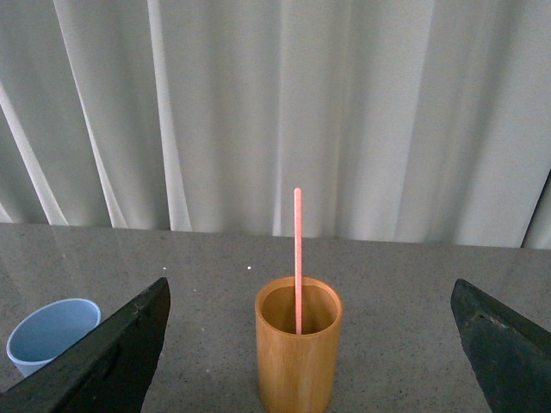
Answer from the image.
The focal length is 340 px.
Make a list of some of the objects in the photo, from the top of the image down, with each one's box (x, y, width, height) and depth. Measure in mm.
gray curtain: [0, 0, 551, 248]; 511 mm
pink stick: [294, 188, 8, 147]; 339 mm
orange wooden cup: [255, 276, 89, 137]; 307 mm
blue cup: [6, 299, 95, 78]; 348 mm

